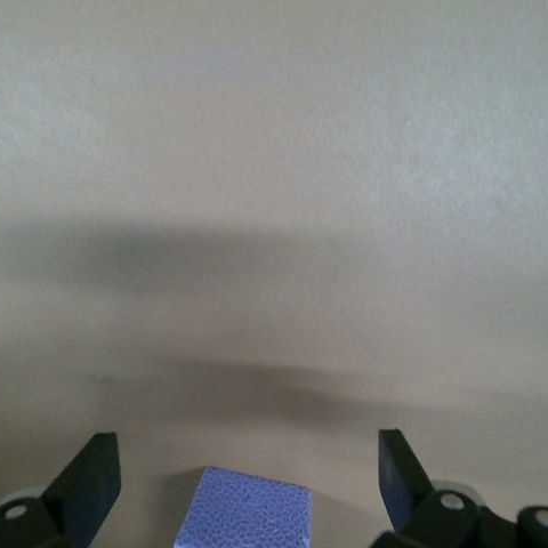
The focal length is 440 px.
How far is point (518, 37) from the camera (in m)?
0.196
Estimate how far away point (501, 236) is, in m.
0.210
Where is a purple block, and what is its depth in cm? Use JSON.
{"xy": [239, 510], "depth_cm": 21.9}
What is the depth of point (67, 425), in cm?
24.4
